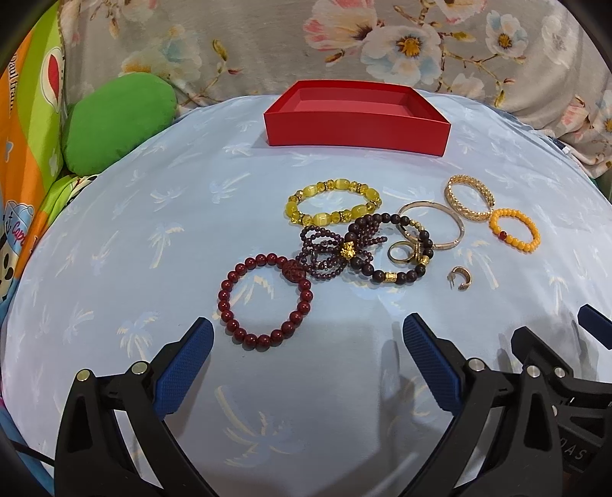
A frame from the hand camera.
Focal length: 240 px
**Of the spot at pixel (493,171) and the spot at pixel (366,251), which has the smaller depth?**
The spot at pixel (366,251), it seems.

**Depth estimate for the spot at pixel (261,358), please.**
I'd estimate 0.118 m.

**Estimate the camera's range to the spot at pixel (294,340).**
About 0.125 m.

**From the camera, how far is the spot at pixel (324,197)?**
Estimated at 0.209 m.

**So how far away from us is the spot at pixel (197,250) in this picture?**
Depth: 0.175 m.

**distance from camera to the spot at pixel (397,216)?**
It's 0.169 m away.

